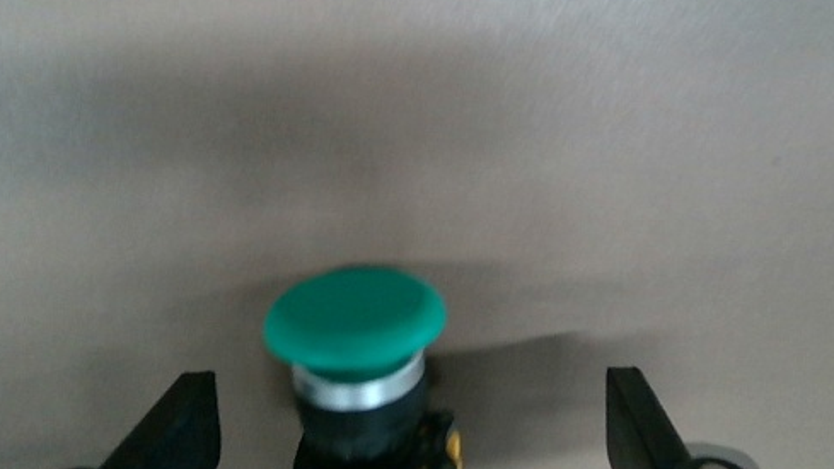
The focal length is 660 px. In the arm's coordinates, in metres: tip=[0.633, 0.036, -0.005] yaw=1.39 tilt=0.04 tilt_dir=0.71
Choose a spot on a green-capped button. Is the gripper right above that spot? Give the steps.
Green-capped button: pixel (352, 324)
Where the gripper would land: (412, 381)
Error right in the image ≈ -0.012 m
Error up in the image ≈ 0.025 m
Image right, in the arm's axes = (cos(yaw), sin(yaw)) = (cos(1.39), sin(1.39)) = (0.180, 0.984)
Image up, in the arm's axes = (-sin(yaw), cos(yaw)) = (-0.984, 0.180)
Move = error right × image right + error up × image up = -0.012 × (0.180, 0.984) + 0.025 × (-0.984, 0.180) = (-0.027, -0.007) m
New position = tip + move = (0.633, 0.036) + (-0.027, -0.007) = (0.606, 0.029) m
Distance to move = √((-0.027)² + (-0.007)²) = 0.028 m
Lined up (within 0.02 m)? 0.028 ≥ 0.02, so no
